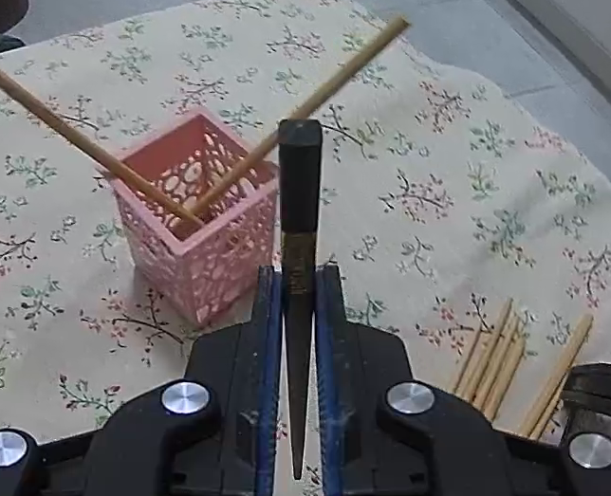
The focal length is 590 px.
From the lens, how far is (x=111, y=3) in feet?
3.353

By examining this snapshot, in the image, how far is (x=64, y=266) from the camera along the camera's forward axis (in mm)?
382

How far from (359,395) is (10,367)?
1.059 ft

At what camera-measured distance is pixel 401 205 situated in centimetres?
43.7

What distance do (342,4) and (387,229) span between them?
29.0cm

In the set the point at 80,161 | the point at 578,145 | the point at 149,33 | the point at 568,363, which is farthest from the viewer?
the point at 578,145

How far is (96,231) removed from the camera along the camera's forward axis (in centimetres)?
39.7

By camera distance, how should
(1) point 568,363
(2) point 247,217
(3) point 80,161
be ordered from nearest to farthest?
(2) point 247,217, (1) point 568,363, (3) point 80,161

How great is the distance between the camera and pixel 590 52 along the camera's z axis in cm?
93.4

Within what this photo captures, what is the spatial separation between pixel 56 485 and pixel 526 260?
39.4 cm

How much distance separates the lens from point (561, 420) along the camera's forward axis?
340 mm

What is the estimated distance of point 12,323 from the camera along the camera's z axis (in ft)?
1.165

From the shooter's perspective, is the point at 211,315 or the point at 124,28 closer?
the point at 211,315

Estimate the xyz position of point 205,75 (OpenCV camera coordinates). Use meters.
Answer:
(-0.090, -0.152, 0.499)

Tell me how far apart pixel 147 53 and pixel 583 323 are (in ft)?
1.422

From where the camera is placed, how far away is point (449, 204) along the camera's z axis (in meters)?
0.439

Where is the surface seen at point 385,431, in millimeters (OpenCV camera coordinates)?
(11, 27, 81)

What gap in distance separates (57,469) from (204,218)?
0.946ft

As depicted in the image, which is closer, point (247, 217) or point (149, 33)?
point (247, 217)

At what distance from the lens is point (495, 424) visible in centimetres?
34.0

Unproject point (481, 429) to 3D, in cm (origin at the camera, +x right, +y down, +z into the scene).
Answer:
(2.5, 2.7, 7.8)

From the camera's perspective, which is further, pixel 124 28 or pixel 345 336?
pixel 124 28

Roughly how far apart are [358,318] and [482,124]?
226 mm
